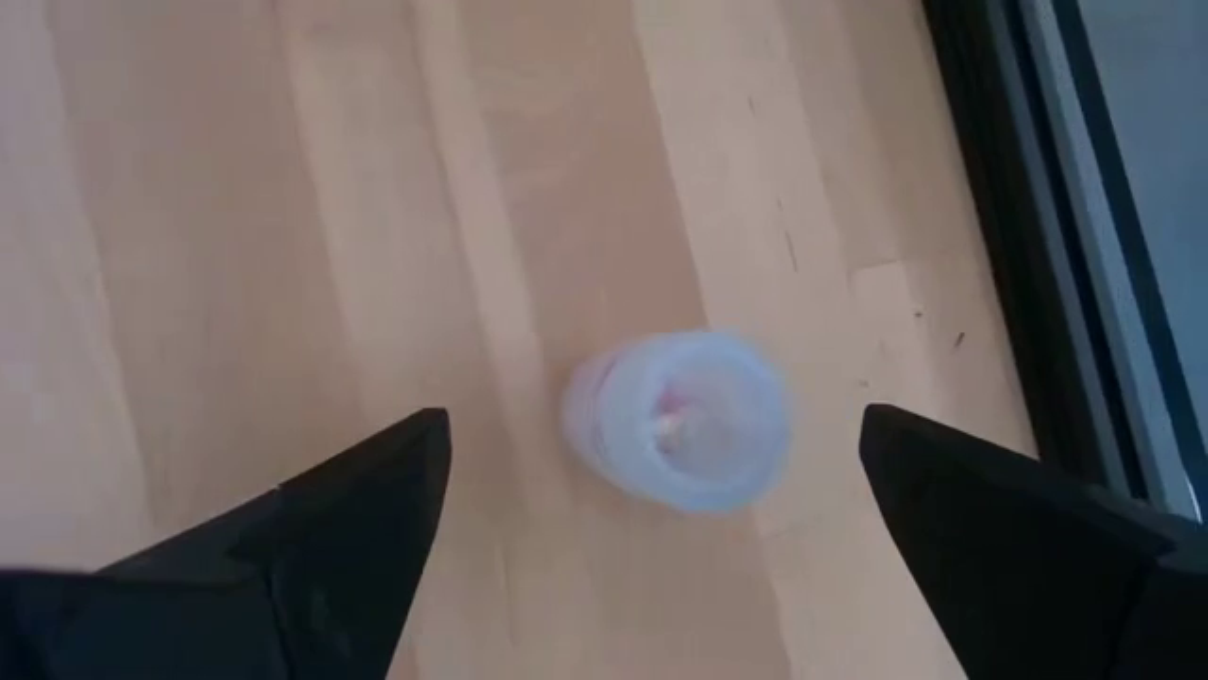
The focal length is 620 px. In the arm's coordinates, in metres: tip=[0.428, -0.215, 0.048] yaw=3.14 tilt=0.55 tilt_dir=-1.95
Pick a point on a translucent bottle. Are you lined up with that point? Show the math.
Translucent bottle: at (689, 384)
Where the gripper would land: (661, 445)
Offset right in the picture ≈ 0.005 m
Offset up in the picture ≈ 0.011 m
Picture right, in the arm's axes = (cos(yaw), sin(yaw)) = (cos(3.14), sin(3.14)) = (-1.000, 0.002)
Picture up, in the arm's axes = (-sin(yaw), cos(yaw)) = (-0.002, -1.000)
Move = offset right · picture right + offset up · picture up = 0.005 · (-1.000, 0.002) + 0.011 · (-0.002, -1.000) = (-0.005, -0.011) m
Goal = tip + move = (0.428, -0.215) + (-0.005, -0.011) = (0.423, -0.226) m
Distance to move = √((-0.005)² + (-0.011)²) = 0.012 m
Lined up (within 0.02 m)? 0.012 < 0.02, so yes
